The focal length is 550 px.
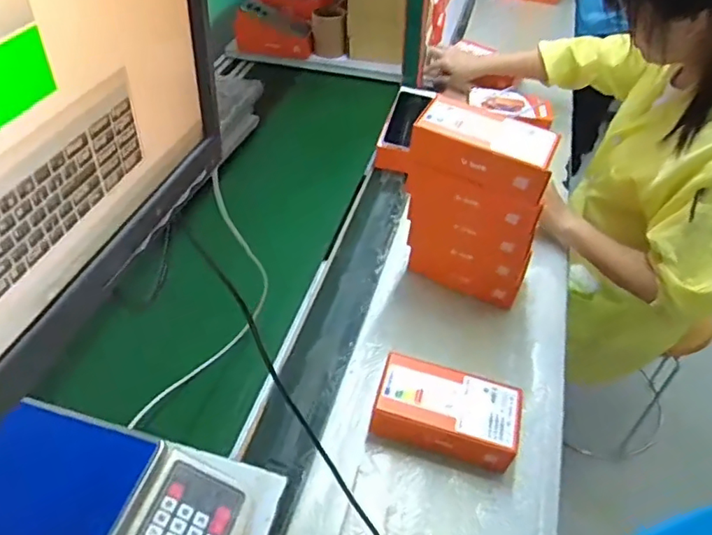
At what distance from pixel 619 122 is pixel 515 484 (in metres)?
0.752

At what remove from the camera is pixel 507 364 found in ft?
2.734

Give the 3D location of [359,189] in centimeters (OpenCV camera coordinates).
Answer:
(0.8, -15.8, 109.6)

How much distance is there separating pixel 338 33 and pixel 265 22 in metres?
0.195

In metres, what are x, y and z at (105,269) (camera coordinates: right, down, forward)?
(-0.144, 0.001, 0.317)

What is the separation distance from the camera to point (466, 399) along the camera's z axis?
2.322 ft

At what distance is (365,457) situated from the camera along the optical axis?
0.711 meters

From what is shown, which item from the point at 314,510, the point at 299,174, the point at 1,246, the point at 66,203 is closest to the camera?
the point at 1,246

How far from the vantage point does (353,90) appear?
1366mm

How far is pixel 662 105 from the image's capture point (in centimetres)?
88.8

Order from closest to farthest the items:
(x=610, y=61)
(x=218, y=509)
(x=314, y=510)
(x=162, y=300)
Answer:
1. (x=218, y=509)
2. (x=314, y=510)
3. (x=162, y=300)
4. (x=610, y=61)

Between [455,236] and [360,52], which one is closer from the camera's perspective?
[455,236]

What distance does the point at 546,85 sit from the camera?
123.8 cm

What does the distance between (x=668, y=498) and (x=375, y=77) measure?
1.277 metres

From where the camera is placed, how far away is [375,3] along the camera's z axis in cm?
124.4

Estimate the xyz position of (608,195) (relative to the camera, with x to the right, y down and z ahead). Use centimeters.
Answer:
(45.1, -13.0, 96.6)

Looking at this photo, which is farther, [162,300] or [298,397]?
[162,300]

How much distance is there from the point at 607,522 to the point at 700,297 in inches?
37.29

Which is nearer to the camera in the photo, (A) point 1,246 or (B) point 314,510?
(A) point 1,246

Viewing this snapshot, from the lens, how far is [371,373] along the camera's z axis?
786 mm

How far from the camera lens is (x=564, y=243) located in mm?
991

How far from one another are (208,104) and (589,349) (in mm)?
933

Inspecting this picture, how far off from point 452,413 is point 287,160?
1.029m
